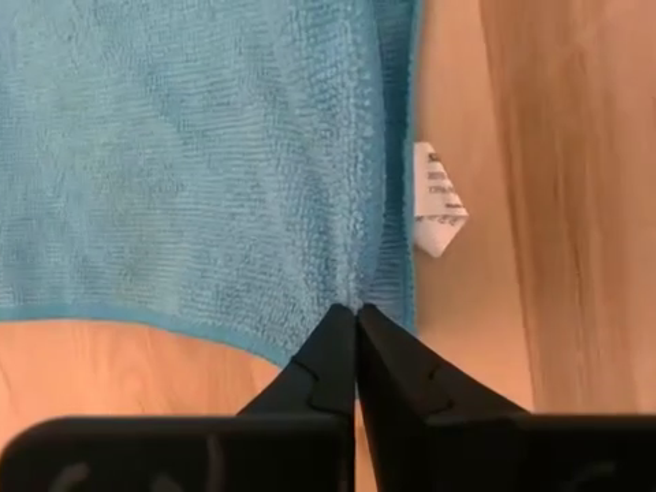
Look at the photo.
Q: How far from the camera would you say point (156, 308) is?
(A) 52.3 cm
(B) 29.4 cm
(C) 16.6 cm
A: (C)
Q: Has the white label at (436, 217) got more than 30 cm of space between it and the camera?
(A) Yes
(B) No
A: (B)
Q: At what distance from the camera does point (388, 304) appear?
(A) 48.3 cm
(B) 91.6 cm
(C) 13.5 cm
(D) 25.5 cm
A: (C)
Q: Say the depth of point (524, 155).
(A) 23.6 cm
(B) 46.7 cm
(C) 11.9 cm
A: (C)
